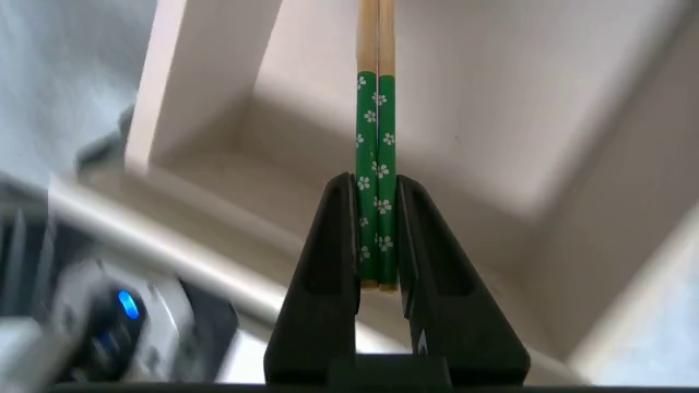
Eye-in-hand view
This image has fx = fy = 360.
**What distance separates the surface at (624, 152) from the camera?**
Its depth is about 28 centimeters.

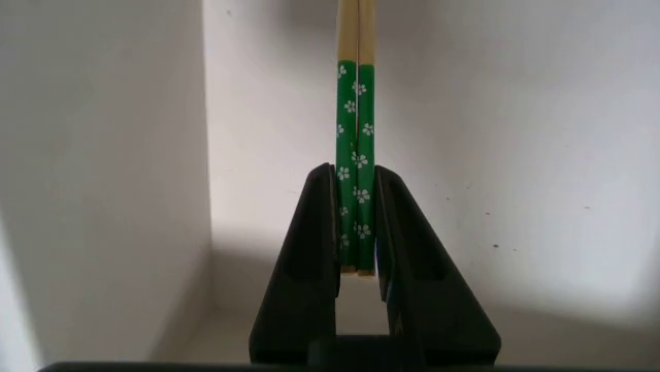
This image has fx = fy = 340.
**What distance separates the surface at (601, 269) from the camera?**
Its depth is about 22 centimeters.

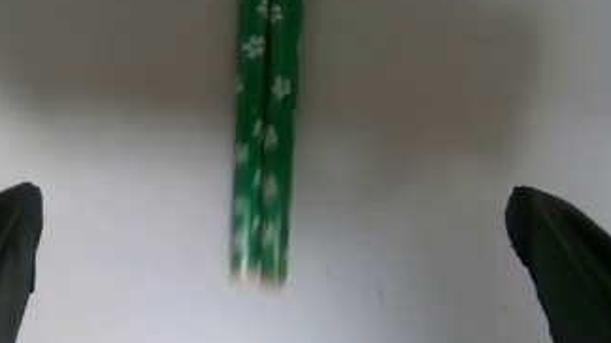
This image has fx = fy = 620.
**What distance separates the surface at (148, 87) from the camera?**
Its depth is about 15 centimeters.

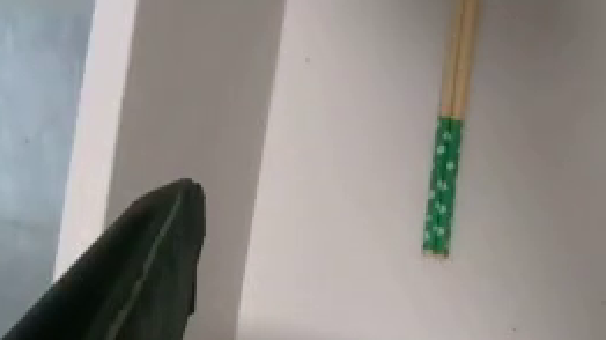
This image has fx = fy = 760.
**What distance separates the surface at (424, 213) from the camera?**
Its depth is about 40 centimeters.

